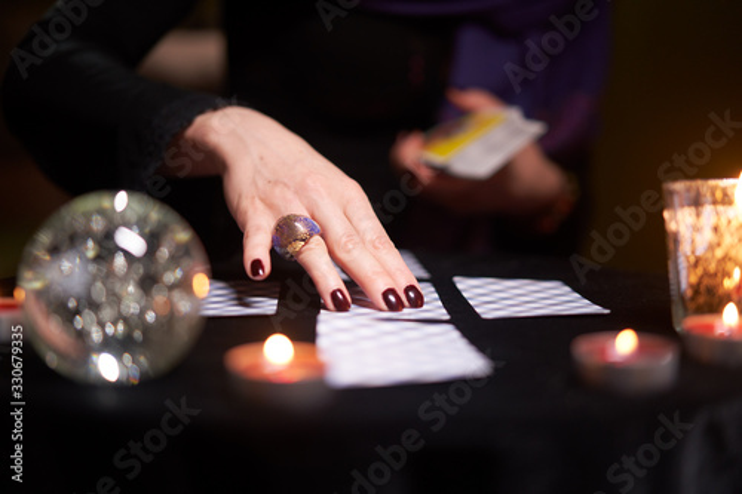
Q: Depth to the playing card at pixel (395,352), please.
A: 429 millimeters
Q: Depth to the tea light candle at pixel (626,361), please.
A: 394 millimeters
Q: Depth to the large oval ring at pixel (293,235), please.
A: 540 millimeters
